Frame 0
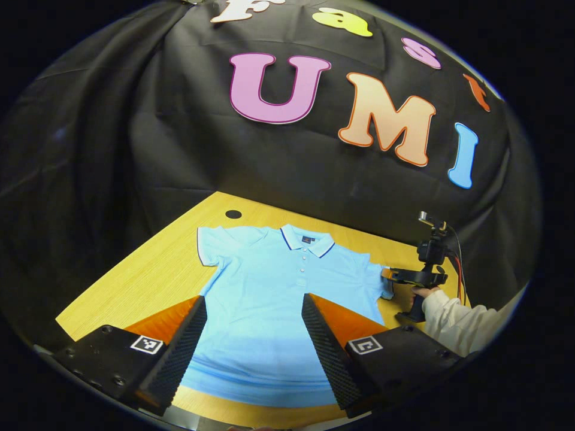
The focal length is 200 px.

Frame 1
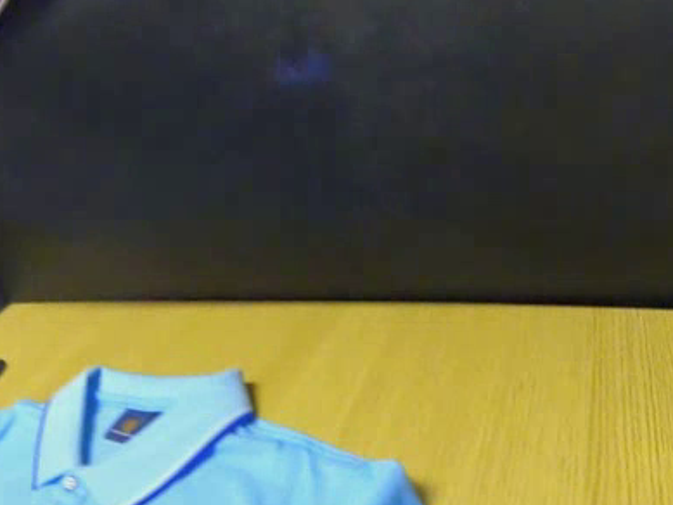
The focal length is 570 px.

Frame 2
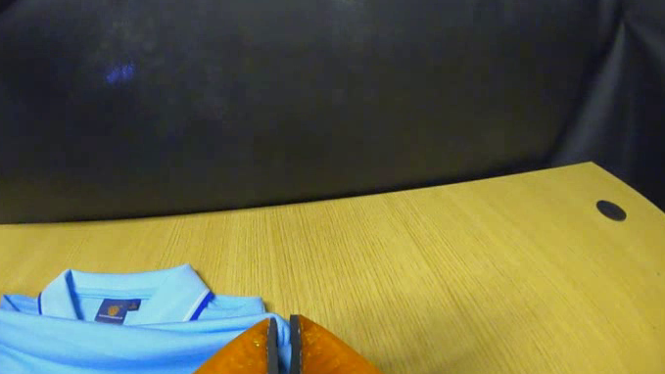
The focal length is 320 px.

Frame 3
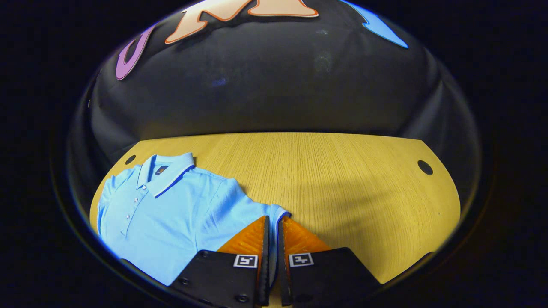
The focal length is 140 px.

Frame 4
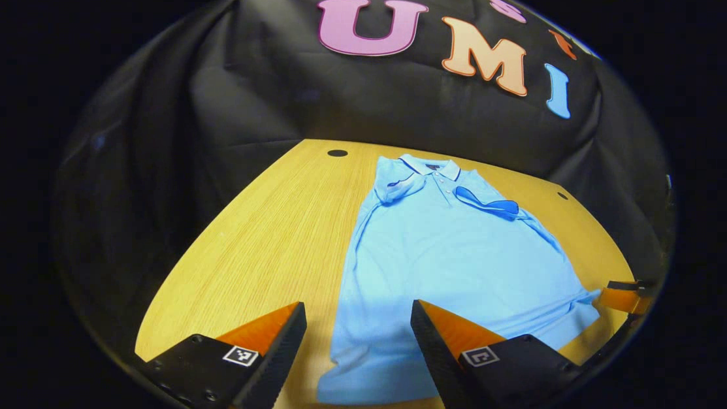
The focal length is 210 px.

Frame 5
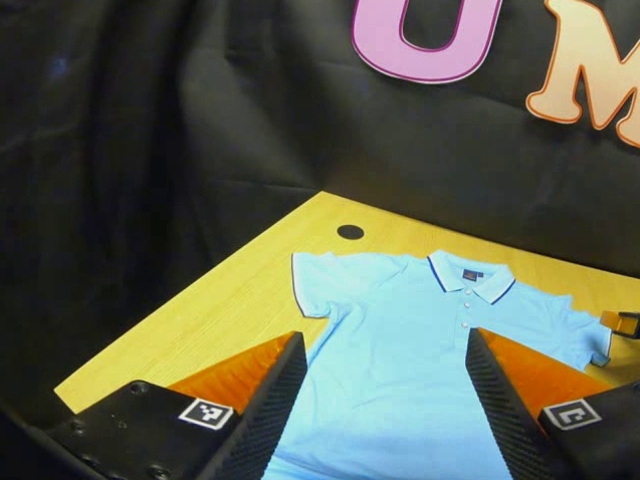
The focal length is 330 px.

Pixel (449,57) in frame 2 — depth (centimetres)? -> 30.0
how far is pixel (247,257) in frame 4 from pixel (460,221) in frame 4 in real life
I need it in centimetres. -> 31.7
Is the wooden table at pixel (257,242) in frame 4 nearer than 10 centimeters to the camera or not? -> No
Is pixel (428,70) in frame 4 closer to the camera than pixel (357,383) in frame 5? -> No
